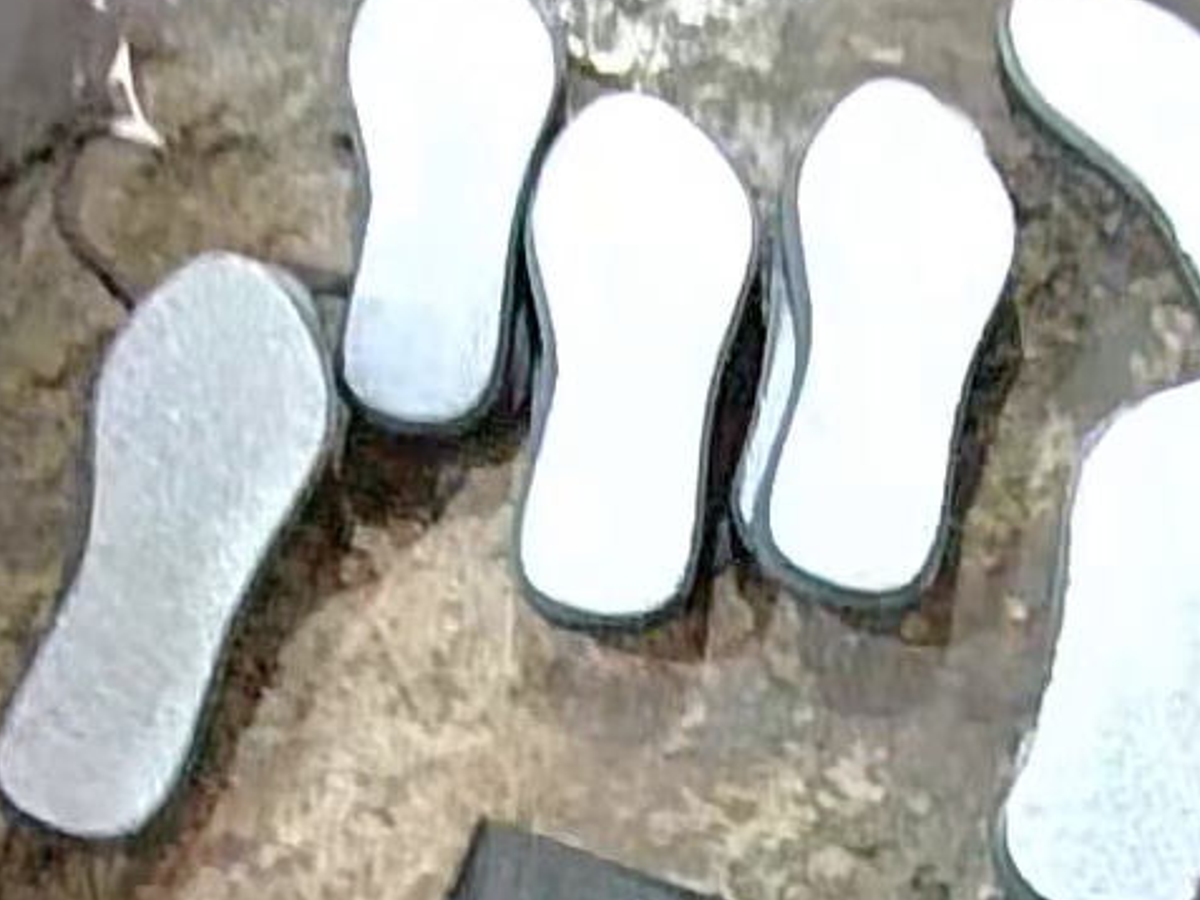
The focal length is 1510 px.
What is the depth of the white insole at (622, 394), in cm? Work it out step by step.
Endpoints: (649, 96), (626, 628)
True size ≈ 21.7 cm
Apparent size = sqrt((649 - 626)^2 + (628 - 96)^2) = 532 px
Distance from the camera = focal length * true size / apparent size = 1510 * 21.7 / 532 = 61.6 cm
